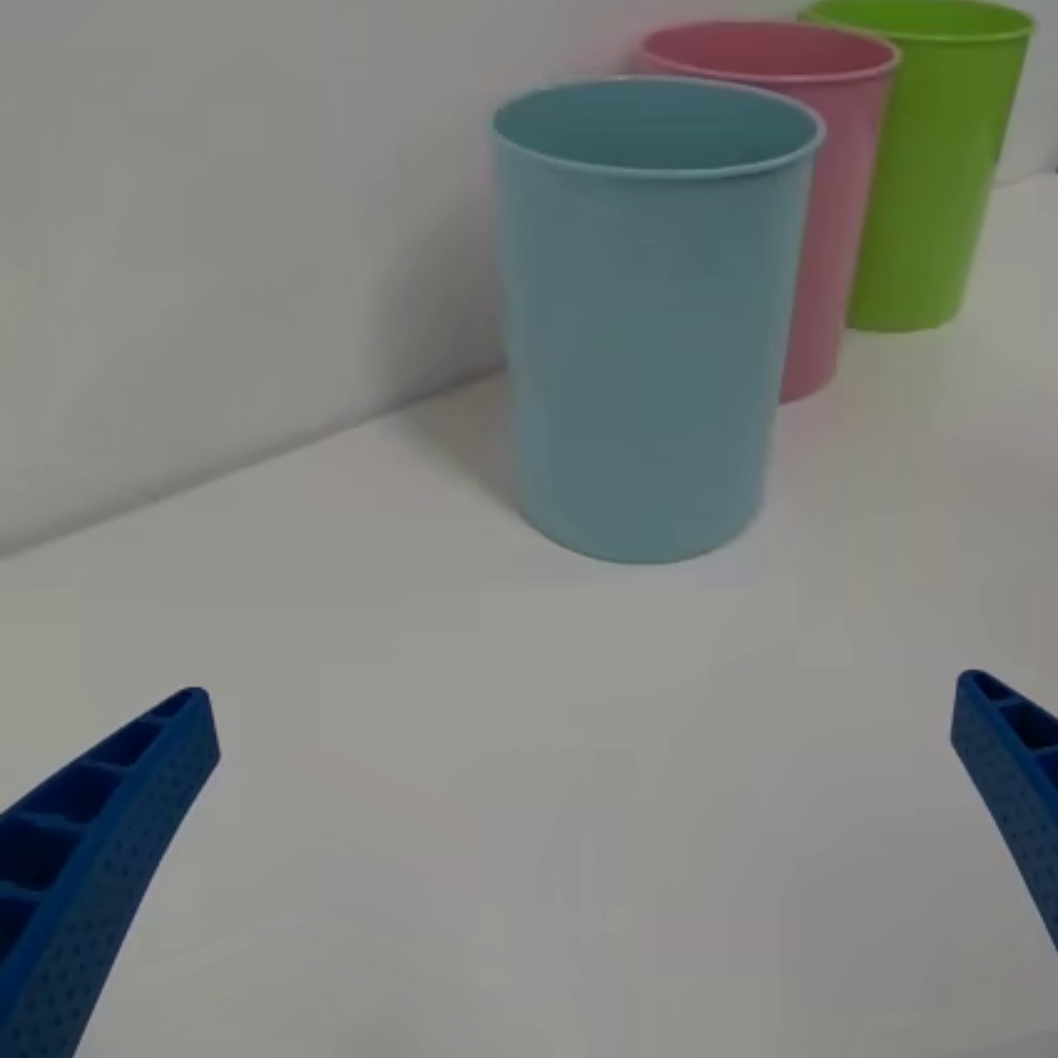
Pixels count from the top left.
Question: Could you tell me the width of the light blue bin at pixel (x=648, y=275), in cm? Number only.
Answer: 14.3

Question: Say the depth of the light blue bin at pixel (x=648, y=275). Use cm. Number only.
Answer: 44.2

